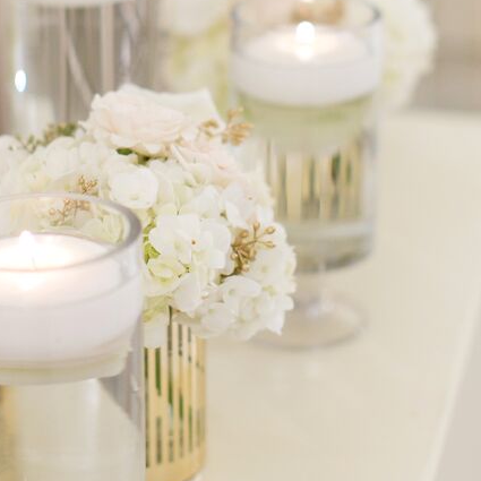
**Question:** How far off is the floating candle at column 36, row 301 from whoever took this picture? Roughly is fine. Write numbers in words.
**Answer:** Nine hundred fifty millimetres

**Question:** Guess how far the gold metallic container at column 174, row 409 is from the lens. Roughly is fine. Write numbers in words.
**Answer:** One thousand one hundred forty-four millimetres

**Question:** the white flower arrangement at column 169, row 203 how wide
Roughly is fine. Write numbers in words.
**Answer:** One hundred thirty-seven millimetres

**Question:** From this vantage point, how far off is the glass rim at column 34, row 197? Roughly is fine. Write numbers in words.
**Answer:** One thousand twenty-two millimetres

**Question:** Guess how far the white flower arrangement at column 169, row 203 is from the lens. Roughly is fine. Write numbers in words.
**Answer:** One thousand sixty-four millimetres

